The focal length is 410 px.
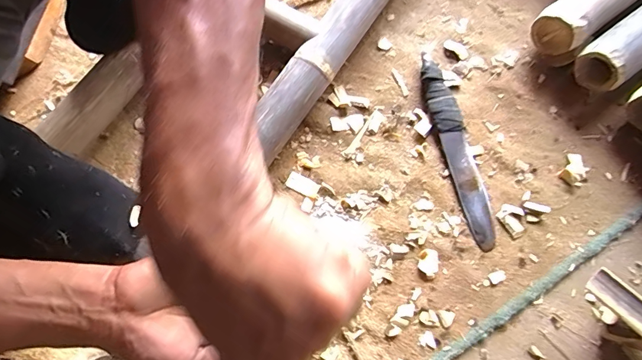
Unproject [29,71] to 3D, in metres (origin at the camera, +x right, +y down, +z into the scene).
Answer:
(-0.414, -0.154, 0.582)

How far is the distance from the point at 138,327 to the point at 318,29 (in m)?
0.401

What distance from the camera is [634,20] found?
0.525 meters

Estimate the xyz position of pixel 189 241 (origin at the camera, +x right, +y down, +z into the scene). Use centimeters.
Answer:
(-5.7, 2.7, 17.8)

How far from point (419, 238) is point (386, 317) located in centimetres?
10.1

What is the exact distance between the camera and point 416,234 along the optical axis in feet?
1.623

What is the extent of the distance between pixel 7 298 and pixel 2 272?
0.069ft

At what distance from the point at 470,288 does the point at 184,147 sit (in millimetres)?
402

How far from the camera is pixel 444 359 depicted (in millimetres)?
449

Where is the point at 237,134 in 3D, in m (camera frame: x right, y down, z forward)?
(-0.039, -0.021, 0.191)

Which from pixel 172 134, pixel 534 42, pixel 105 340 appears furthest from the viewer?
pixel 534 42

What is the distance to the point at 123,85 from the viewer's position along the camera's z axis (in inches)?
20.49

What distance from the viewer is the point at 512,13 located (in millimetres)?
601

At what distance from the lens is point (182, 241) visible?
0.178m

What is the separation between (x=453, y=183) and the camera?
0.517m

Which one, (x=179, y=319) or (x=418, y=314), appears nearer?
(x=179, y=319)

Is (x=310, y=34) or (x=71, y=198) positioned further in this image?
(x=310, y=34)

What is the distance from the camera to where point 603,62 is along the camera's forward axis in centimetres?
50.7

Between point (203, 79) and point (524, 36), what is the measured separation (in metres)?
0.546

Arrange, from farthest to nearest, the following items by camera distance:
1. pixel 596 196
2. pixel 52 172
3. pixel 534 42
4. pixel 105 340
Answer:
1. pixel 534 42
2. pixel 596 196
3. pixel 52 172
4. pixel 105 340

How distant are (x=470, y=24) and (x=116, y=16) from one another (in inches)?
18.66

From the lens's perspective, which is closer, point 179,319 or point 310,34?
point 179,319

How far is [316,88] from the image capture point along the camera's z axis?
517mm
